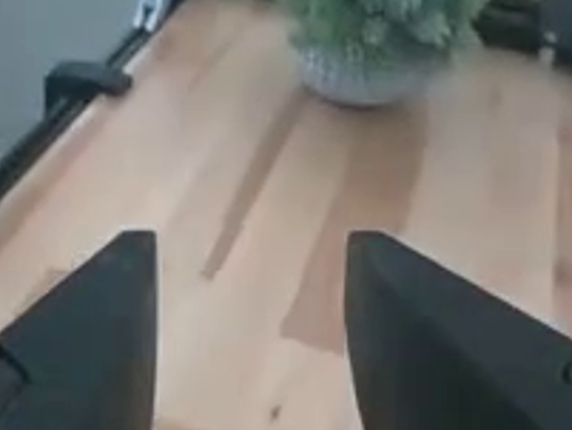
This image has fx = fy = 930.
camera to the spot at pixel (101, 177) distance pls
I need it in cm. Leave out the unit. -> 58
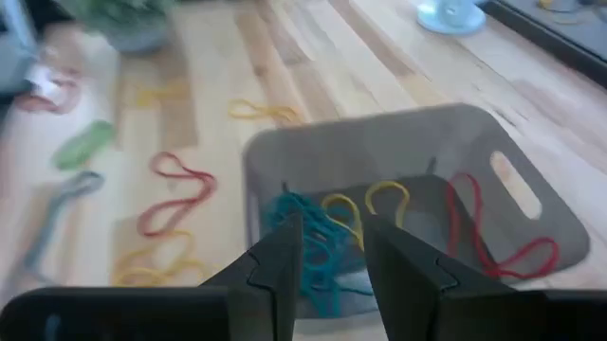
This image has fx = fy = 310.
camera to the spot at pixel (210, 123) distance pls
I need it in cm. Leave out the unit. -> 37
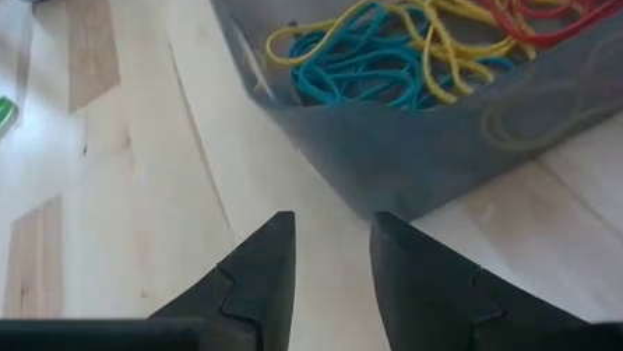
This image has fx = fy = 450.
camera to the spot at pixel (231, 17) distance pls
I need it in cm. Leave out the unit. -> 21
